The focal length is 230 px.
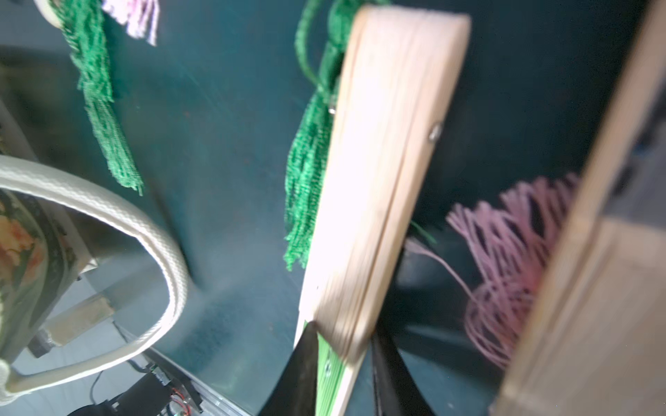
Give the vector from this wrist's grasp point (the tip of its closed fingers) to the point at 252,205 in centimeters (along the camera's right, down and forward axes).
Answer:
(-3.8, -5.1, 1.2)

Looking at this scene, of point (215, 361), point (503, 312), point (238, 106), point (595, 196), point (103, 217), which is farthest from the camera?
point (215, 361)

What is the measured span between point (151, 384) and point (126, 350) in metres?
0.295

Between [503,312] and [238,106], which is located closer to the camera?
[503,312]

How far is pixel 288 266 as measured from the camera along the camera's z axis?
0.357ft

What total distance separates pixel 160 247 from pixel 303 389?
0.457ft

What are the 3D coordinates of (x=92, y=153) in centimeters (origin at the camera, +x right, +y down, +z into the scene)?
(-19.1, -3.8, 18.3)

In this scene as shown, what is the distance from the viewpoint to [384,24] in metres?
0.050

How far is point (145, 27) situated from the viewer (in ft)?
0.323

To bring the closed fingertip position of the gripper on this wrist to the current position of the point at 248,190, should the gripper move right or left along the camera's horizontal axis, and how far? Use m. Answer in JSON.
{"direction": "left", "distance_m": 0.039}

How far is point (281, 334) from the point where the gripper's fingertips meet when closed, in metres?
0.058

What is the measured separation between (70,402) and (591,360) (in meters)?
0.933

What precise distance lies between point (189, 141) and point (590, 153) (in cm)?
13.9

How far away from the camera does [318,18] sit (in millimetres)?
62

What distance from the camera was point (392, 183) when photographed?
5.9cm

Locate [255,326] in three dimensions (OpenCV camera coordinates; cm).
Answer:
(-5.2, 7.4, 15.3)

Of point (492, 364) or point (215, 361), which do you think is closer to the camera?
point (492, 364)

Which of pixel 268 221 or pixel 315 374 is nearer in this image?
pixel 315 374

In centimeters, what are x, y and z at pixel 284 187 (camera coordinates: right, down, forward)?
(-2.0, -0.7, 9.2)

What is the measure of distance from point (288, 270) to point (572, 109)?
0.105 meters

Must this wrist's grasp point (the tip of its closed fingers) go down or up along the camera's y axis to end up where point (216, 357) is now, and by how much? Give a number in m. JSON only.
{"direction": "down", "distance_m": 0.086}

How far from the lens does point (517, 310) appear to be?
0.063m

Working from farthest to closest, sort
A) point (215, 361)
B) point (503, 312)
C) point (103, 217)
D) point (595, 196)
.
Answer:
1. point (215, 361)
2. point (103, 217)
3. point (503, 312)
4. point (595, 196)

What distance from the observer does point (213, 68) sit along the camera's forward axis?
88 mm

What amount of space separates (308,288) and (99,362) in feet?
0.726

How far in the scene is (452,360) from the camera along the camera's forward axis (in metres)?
0.080

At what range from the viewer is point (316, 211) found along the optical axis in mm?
86
